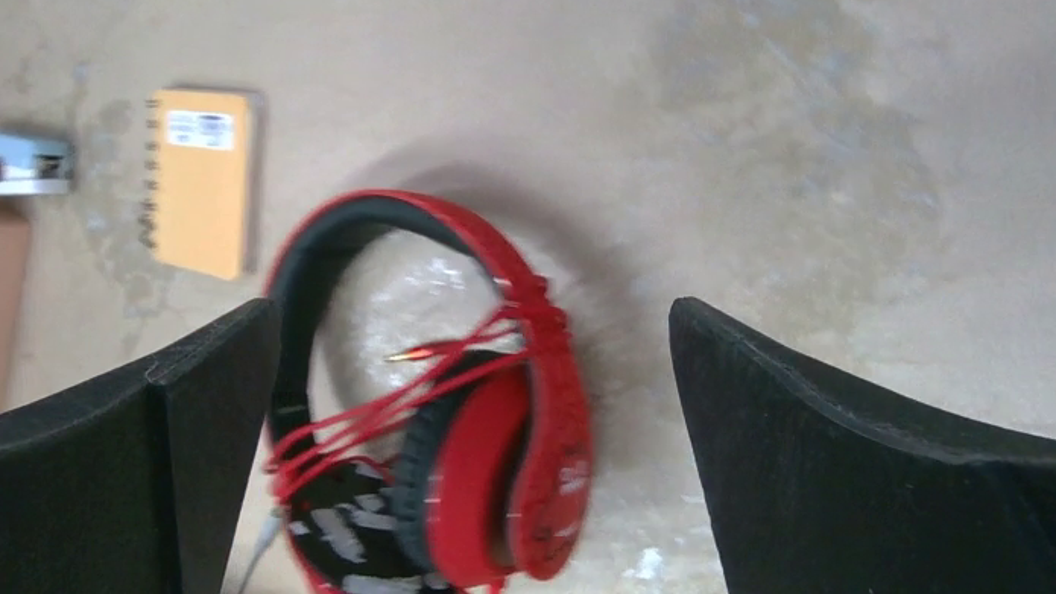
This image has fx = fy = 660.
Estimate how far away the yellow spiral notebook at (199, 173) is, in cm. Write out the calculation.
Actual span ~ 10.5 cm
Endpoints: (195, 269), (204, 90)
Span in pixels = sqrt((204 - 195)**2 + (269 - 90)**2) = 179 px
Depth = focal length * actual span / span in pixels = 660 * 10.5 / 179 = 38.7 cm
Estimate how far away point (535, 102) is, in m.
0.292
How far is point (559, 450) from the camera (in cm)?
24.4
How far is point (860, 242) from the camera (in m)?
0.236
